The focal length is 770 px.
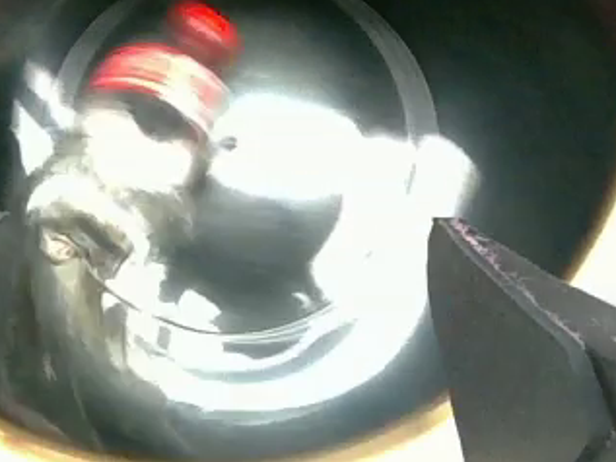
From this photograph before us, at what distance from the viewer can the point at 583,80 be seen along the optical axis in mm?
226

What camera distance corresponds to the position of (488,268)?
0.11m

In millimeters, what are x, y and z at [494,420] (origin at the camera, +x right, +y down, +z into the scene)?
(26, 27, 114)

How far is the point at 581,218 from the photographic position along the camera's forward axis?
206mm

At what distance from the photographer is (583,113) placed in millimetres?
225

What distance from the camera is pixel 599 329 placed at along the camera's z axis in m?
0.09

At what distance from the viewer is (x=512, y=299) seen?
4.07 inches

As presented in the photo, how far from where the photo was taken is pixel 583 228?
20.2 cm

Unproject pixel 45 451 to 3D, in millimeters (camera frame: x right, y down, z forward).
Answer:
(-59, 49, 172)

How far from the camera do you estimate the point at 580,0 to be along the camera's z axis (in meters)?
0.22

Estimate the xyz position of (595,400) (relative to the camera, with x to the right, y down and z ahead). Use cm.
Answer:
(2.8, 1.7, 8.1)

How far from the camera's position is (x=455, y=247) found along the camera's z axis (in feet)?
0.43
